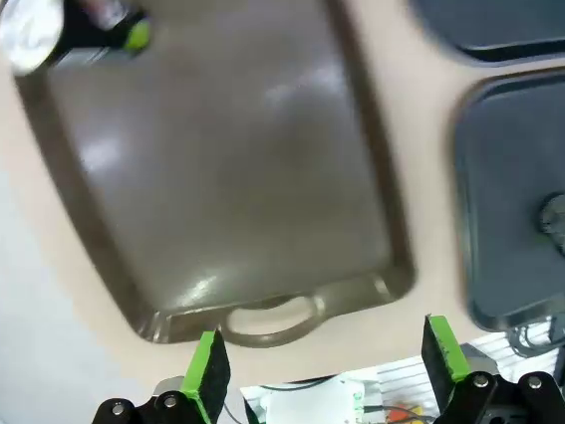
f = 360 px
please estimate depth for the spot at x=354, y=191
approx. 0.294 m

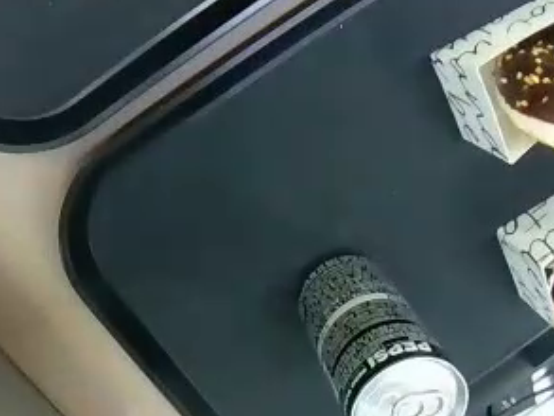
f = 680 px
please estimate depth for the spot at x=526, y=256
approx. 0.359 m

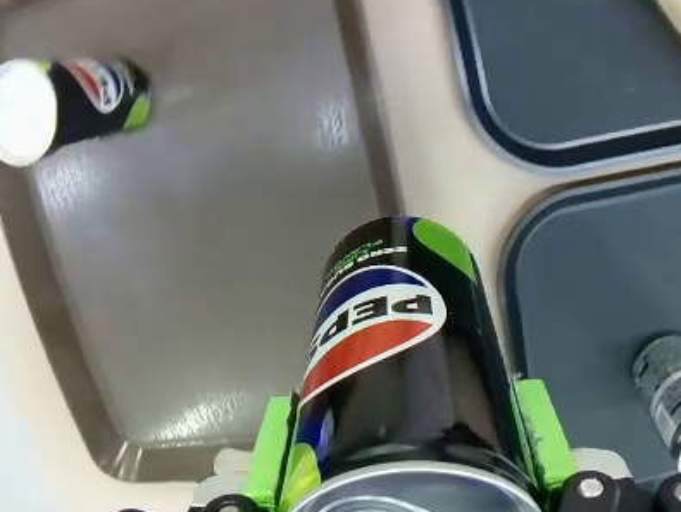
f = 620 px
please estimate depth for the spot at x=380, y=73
approx. 0.373 m

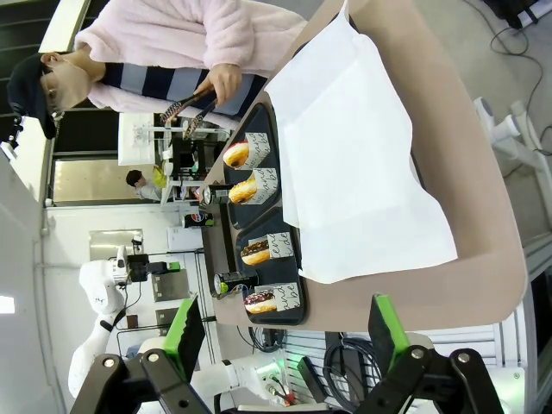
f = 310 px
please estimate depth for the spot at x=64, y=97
approx. 0.616 m

